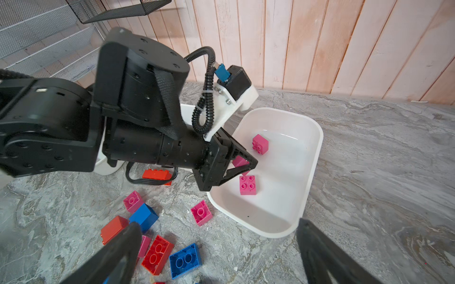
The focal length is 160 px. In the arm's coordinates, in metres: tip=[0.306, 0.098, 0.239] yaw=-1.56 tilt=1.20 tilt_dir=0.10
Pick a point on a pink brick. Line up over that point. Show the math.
Pink brick: at (259, 141)
Where the gripper would land: (244, 267)
Offset right in the picture ≈ 0.064 m
Offset up in the picture ≈ 0.211 m
Picture right, in the arm's axes = (cos(yaw), sin(yaw)) = (cos(-1.56), sin(-1.56)) = (0.011, -1.000)
Picture up, in the arm's axes = (-sin(yaw), cos(yaw)) = (1.000, 0.011)
Move = offset right * picture right + offset up * picture up = 0.064 * (0.011, -1.000) + 0.211 * (1.000, 0.011) = (0.212, -0.062) m
New position = tip + move = (0.306, 0.098) + (0.212, -0.062) = (0.518, 0.036) m
Length of the move = sqrt(0.212^2 + (-0.062)^2) = 0.221 m
Lined up before moving (within 0.02 m)? 0.221 >= 0.02, so no
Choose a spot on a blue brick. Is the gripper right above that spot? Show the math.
Blue brick: at (185, 259)
Where the gripper would land: (244, 267)
Offset right in the picture ≈ -0.097 m
Offset up in the picture ≈ 0.011 m
Picture right, in the arm's axes = (cos(yaw), sin(yaw)) = (cos(-1.56), sin(-1.56)) = (0.011, -1.000)
Picture up, in the arm's axes = (-sin(yaw), cos(yaw)) = (1.000, 0.011)
Move = offset right * picture right + offset up * picture up = -0.097 * (0.011, -1.000) + 0.011 * (1.000, 0.011) = (0.010, 0.097) m
New position = tip + move = (0.306, 0.098) + (0.010, 0.097) = (0.316, 0.195) m
Length of the move = sqrt(0.010^2 + 0.097^2) = 0.098 m
Lined up (within 0.02 m)? 0.098 >= 0.02, so no
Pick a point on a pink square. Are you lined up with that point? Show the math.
Pink square: at (201, 212)
Where the gripper would land: (244, 267)
Offset right in the picture ≈ -0.074 m
Offset up in the picture ≈ 0.083 m
Picture right, in the arm's axes = (cos(yaw), sin(yaw)) = (cos(-1.56), sin(-1.56)) = (0.011, -1.000)
Picture up, in the arm's axes = (-sin(yaw), cos(yaw)) = (1.000, 0.011)
Move = offset right * picture right + offset up * picture up = -0.074 * (0.011, -1.000) + 0.083 * (1.000, 0.011) = (0.082, 0.075) m
New position = tip + move = (0.306, 0.098) + (0.082, 0.075) = (0.388, 0.173) m
Length of the move = sqrt(0.082^2 + 0.075^2) = 0.111 m
Lined up (within 0.02 m)? 0.111 >= 0.02, so no
